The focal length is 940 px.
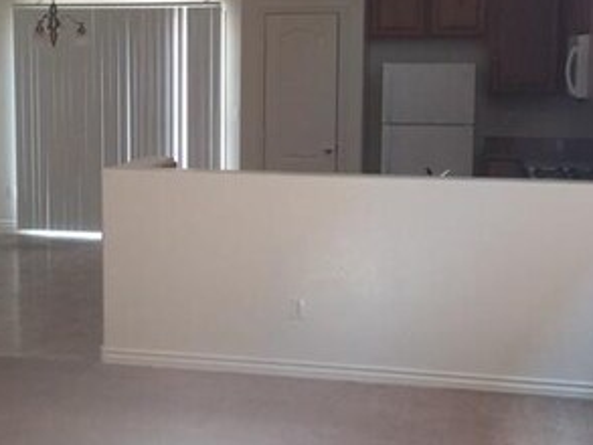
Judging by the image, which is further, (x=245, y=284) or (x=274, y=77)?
(x=274, y=77)

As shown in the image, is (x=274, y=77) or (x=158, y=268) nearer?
(x=158, y=268)

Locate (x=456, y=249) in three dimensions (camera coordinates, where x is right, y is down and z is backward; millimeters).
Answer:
(723, 122, -4351)

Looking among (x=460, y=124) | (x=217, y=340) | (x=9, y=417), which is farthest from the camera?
(x=460, y=124)

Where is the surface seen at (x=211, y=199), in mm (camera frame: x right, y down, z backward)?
(-413, -113, -4508)

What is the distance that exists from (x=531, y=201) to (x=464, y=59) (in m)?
3.37

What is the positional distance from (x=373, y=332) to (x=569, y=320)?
87 cm

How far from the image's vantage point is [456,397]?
4.33m

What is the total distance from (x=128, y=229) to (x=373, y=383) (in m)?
1.40

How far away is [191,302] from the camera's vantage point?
4610mm

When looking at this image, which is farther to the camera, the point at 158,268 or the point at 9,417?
the point at 158,268

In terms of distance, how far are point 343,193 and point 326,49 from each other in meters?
2.75

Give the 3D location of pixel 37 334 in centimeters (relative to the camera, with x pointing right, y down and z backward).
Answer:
(-146, 63, -519)

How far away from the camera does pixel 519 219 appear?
4284 millimetres

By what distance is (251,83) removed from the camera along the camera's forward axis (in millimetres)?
7032

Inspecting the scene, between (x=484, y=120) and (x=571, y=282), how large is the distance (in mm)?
3353

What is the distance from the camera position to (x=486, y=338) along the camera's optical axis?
14.4 feet

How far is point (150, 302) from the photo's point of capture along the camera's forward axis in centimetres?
465

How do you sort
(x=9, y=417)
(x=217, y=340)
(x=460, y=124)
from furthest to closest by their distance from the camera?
(x=460, y=124) → (x=217, y=340) → (x=9, y=417)

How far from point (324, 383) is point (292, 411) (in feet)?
1.39

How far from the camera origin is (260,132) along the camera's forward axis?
23.3 ft

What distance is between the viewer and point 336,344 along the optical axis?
4.52m

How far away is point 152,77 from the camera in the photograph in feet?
26.0
